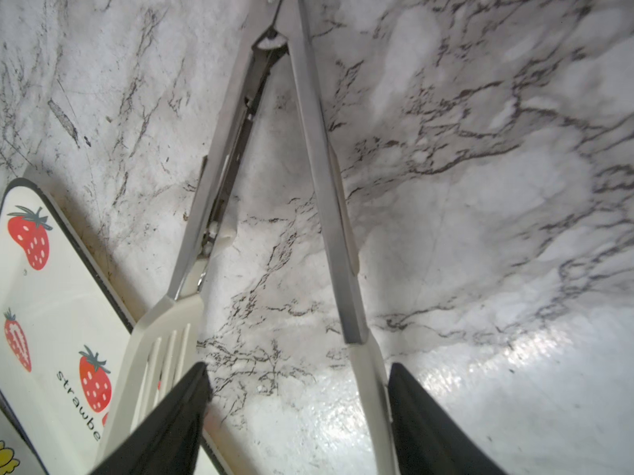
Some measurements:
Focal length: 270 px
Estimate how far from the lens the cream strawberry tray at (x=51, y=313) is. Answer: Around 0.244 metres.
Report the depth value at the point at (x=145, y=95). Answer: Looks like 0.160 metres.
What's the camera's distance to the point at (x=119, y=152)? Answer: 0.177 metres from the camera.
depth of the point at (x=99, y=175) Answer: Looks like 0.189 metres.
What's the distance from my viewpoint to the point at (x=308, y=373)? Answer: Depth: 0.158 metres.
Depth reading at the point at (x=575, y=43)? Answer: Maybe 0.094 metres.
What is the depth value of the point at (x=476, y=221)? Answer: About 0.114 metres.
